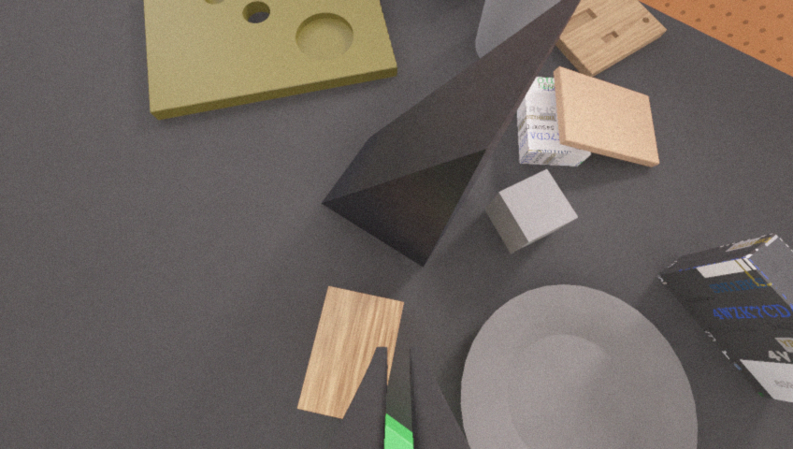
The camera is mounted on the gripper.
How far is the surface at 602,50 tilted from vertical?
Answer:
90 deg
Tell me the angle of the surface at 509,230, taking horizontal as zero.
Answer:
90 deg
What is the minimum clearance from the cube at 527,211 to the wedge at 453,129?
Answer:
1.6 centimetres
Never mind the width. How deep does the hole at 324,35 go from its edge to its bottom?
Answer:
0.6 centimetres
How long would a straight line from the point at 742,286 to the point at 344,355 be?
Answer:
22.1 centimetres
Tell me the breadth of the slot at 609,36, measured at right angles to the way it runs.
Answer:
0.7 centimetres
